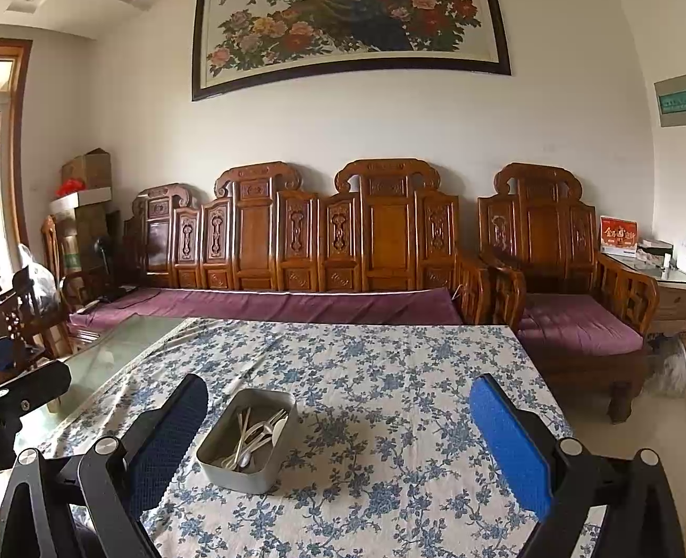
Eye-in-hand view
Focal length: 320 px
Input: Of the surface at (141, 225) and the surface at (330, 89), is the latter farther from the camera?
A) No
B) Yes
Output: A)
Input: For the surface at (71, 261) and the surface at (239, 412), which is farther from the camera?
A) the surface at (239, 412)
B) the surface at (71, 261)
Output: B)
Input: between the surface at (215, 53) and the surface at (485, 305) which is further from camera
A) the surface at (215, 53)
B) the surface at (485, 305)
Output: A)
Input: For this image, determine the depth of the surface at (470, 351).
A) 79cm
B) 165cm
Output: A)
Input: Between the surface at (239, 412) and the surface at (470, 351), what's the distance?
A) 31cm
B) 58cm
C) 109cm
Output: B)
